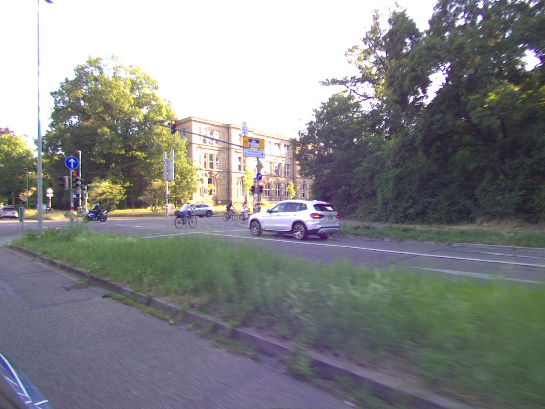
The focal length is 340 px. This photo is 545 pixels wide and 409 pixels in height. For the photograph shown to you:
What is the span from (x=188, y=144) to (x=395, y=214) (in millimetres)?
46197

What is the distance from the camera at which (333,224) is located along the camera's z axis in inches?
559

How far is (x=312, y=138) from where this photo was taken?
26795mm

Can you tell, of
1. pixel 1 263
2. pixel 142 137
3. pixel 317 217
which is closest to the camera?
pixel 1 263

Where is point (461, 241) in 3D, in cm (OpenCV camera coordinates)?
(702, 135, 1243)

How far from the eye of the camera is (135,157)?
59838 millimetres

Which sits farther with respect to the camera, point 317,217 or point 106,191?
point 106,191

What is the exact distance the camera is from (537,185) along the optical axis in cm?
1546

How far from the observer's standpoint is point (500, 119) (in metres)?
13.4

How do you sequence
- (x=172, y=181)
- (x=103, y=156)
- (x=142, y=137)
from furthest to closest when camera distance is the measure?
(x=103, y=156)
(x=142, y=137)
(x=172, y=181)

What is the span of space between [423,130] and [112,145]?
50.4m

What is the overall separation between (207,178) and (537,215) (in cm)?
5281

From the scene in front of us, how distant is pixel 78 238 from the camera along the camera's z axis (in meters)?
10.9

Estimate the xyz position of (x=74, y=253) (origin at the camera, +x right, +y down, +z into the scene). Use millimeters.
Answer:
(-5115, 1235, 8949)

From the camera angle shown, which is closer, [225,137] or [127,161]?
[127,161]

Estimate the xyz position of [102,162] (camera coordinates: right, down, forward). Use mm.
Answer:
(-26118, -6343, 53092)

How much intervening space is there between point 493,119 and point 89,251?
49.0ft

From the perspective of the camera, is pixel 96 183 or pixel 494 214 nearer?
pixel 494 214

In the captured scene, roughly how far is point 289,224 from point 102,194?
37.5 meters

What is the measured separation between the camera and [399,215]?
21250mm

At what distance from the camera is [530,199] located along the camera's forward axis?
15.7 meters

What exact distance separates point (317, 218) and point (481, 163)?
933cm

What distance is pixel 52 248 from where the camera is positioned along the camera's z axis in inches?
398
